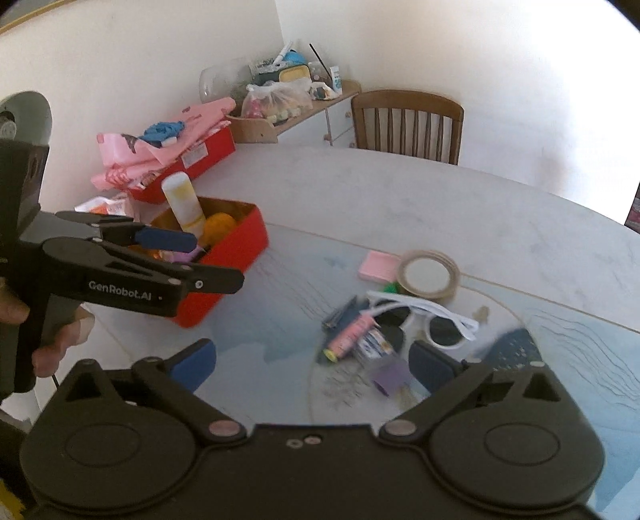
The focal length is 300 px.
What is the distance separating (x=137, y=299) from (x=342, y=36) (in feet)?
4.199

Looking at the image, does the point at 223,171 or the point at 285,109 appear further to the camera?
the point at 285,109

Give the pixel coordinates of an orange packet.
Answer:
(106, 208)

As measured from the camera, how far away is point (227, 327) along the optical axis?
335mm

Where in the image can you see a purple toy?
[185,256]

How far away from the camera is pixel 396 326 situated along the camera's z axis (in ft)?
0.967

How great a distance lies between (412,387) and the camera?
0.823 feet

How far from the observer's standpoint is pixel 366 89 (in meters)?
1.070

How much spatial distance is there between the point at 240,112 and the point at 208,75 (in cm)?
17.3

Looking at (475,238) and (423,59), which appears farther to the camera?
(423,59)

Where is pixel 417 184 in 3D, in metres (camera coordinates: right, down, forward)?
(0.183, -0.160, 0.492)

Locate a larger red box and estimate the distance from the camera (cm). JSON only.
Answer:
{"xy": [192, 158], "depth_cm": 64.0}

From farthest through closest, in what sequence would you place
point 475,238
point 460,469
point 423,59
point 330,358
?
point 423,59 > point 475,238 > point 330,358 > point 460,469

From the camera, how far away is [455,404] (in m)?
0.064

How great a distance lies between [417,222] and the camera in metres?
0.416

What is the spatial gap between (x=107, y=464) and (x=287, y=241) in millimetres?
400

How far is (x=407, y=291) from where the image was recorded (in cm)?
30.5

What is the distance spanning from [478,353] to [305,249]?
0.855 ft

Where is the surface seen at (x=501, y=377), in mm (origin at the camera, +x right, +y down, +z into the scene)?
(56, 31, 72)

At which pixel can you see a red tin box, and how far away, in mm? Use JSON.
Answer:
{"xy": [240, 250], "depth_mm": 380}

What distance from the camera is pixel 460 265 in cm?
34.6
